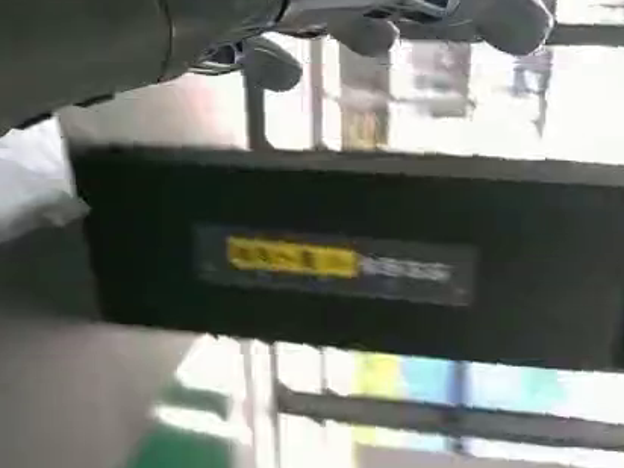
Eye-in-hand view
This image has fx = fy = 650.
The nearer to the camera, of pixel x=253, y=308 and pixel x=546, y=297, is pixel x=546, y=297.
